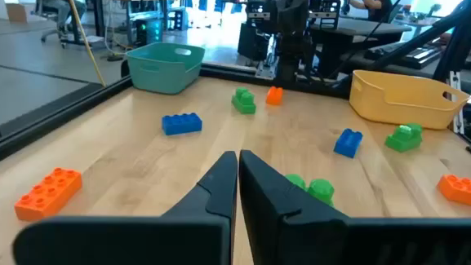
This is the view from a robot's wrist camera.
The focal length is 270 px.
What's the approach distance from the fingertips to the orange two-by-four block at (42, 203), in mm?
121 mm.
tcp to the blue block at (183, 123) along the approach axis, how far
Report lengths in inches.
12.8 in.
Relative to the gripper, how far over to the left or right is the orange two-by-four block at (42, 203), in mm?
183 mm to the left.
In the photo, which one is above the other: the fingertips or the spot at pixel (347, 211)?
The fingertips.
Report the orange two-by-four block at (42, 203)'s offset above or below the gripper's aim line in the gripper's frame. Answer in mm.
112 mm down.
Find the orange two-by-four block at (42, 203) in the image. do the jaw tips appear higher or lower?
Higher.
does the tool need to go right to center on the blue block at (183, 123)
No.
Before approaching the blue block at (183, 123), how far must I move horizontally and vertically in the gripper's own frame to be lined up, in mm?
63 mm to the left, 102 mm down.
